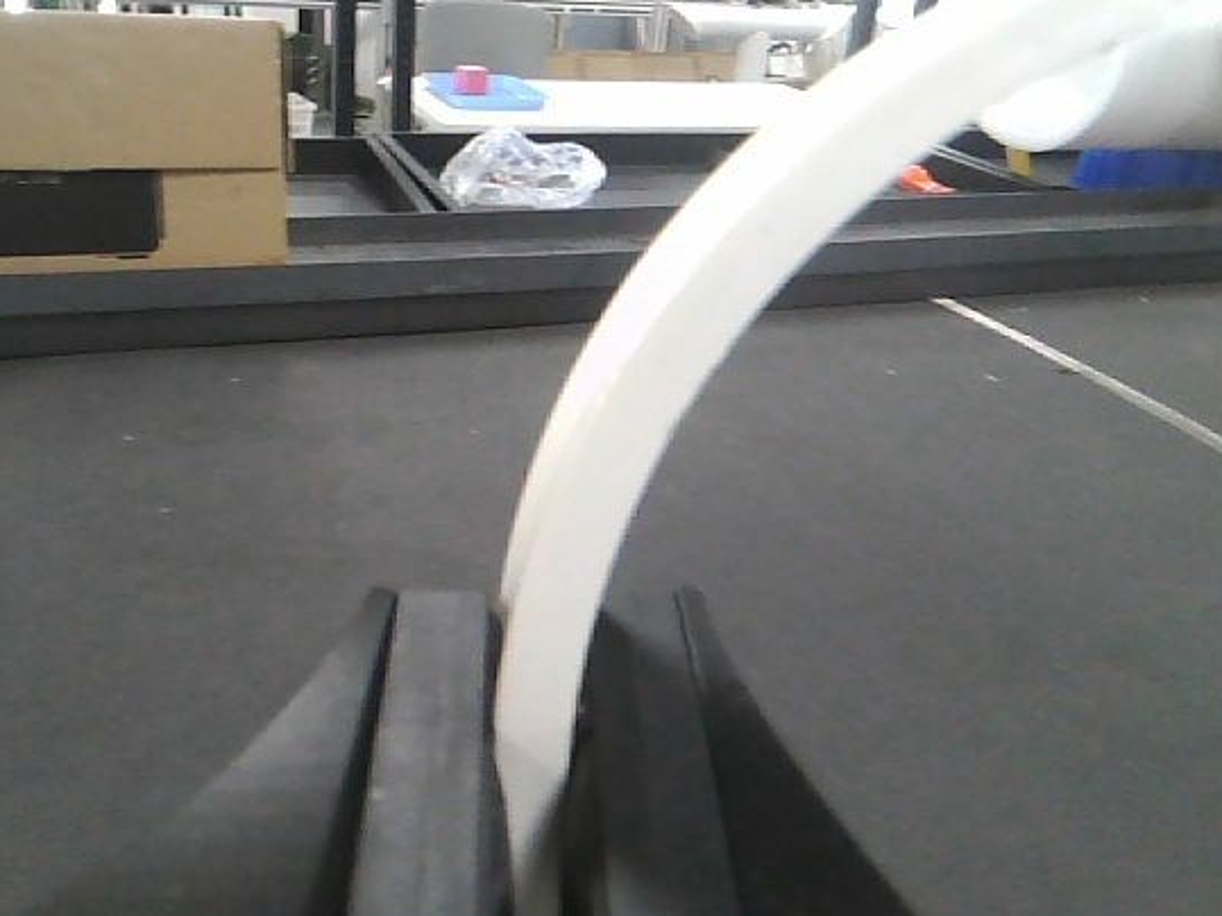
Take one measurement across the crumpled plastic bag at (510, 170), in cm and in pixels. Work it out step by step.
Real size ≈ 25.6 cm
Edge pixels: (445, 170), (604, 170)
Size in the image = 604 - 445 = 159 px
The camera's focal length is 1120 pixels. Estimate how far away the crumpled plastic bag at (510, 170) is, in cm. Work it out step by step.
Depth = focal length · real size / size in the image = 1120 · 25.6 / 159 = 180.3 cm
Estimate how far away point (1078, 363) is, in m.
1.089
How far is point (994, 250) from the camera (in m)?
1.231
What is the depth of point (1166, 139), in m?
1.579
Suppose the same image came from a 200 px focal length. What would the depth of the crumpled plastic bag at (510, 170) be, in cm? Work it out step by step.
Depth = focal length · real size / size in the image = 200 · 25.6 / 159 = 32.2 cm
